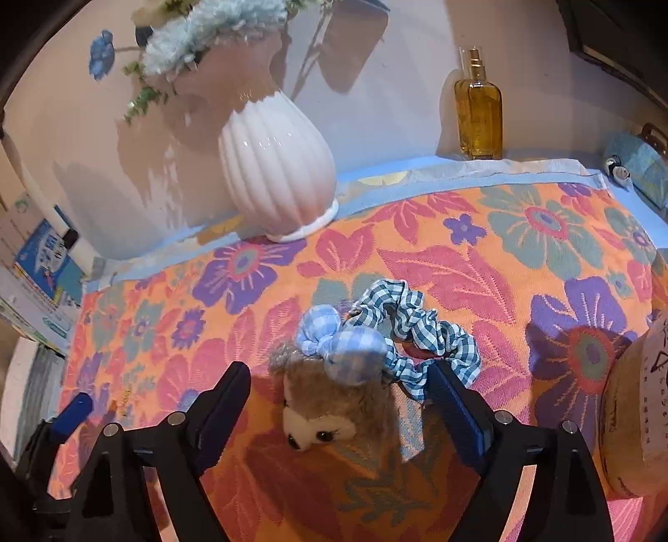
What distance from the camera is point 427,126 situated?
0.237 metres

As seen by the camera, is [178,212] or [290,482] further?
[178,212]

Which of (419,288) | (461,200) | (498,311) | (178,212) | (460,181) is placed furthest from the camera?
(178,212)

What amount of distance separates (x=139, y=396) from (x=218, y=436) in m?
0.158

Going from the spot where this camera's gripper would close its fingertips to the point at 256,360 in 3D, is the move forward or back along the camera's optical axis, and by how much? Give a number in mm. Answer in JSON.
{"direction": "forward", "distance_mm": 21}

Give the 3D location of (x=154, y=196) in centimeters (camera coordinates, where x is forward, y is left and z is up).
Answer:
(28.8, 26.7, 14.5)

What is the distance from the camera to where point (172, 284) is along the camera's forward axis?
0.775ft

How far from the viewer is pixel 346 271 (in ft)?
0.561

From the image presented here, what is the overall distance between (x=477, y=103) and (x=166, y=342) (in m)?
0.383

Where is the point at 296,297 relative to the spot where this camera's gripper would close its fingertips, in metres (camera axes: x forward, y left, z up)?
(0.042, 0.028, 0.035)

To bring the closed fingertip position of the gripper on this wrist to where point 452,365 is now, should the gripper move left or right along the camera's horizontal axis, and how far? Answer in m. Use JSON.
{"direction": "right", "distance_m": 0.052}

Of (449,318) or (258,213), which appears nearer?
(449,318)

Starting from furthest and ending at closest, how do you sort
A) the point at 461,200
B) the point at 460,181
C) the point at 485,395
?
the point at 460,181
the point at 461,200
the point at 485,395

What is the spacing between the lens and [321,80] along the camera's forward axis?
0.197m

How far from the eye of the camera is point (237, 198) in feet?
0.588

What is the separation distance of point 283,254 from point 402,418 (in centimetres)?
15.1

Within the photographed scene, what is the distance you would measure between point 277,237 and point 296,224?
2.4cm

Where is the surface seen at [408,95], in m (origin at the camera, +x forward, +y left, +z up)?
(0.209, -0.077, 0.215)

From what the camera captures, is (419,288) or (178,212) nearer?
(419,288)

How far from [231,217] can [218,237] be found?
0.155 feet

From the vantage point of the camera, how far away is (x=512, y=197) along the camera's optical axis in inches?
6.49

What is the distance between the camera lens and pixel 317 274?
0.582 feet

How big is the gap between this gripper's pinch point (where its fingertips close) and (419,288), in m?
0.065

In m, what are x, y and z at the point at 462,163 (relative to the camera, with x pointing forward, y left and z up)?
(0.231, -0.138, 0.144)

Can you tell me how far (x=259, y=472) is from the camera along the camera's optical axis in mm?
107

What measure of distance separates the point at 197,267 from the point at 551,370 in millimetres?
299

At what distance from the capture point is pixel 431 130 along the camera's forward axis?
239 millimetres
